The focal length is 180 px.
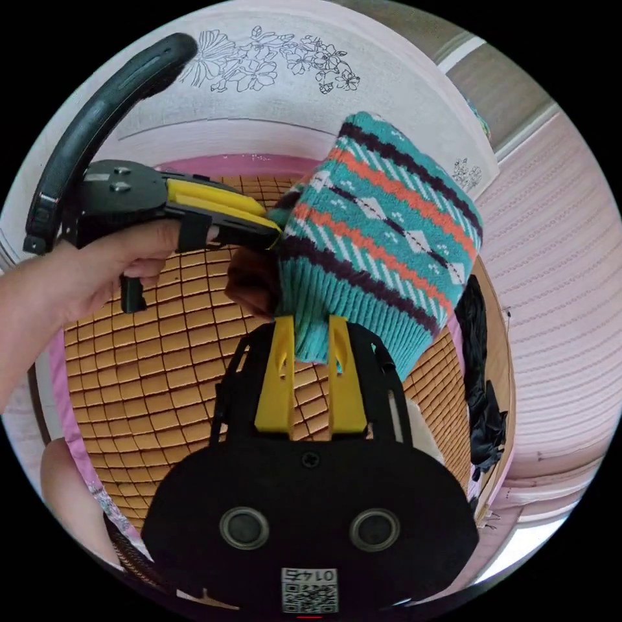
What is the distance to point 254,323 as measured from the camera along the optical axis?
9.51 inches

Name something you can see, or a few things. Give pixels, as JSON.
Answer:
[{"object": "brown garment", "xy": [248, 280]}]
